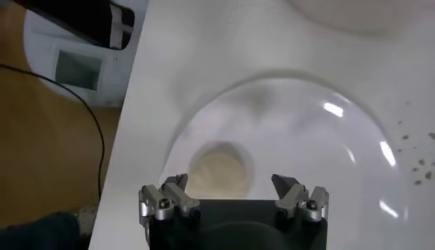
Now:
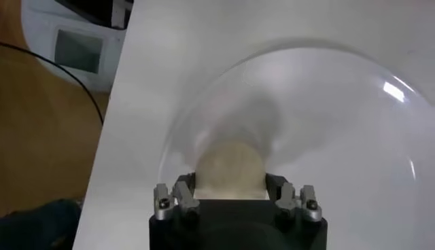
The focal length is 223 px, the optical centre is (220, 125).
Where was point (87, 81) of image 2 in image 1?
[87, 98]
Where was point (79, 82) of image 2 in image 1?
[80, 99]
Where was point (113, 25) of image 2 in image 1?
[111, 46]
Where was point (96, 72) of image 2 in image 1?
[94, 89]
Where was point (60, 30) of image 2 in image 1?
[61, 51]
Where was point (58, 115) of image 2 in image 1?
[56, 130]
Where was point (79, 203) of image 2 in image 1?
[78, 216]
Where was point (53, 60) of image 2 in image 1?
[54, 78]
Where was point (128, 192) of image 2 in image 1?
[137, 198]
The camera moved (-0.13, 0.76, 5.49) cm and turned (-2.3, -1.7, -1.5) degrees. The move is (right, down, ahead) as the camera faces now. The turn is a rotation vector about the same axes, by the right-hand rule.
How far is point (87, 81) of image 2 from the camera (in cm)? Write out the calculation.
In image 1: (87, 98)
Lens distortion: small
Corrected for the turn = (87, 98) rotated by (2.3, 1.7, 1.5) degrees = (96, 86)
Parallax in x = 96 - 87 = 9 px, too small to triangulate
Depth ≈ 79.7 cm
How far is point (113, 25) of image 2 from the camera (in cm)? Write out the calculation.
In image 1: (111, 46)
Lens distortion: small
Corrected for the turn = (111, 46) rotated by (2.3, 1.7, 1.5) degrees = (120, 34)
Parallax in y = 34 - 25 = 9 px, too small to triangulate
Depth ≈ 75.6 cm
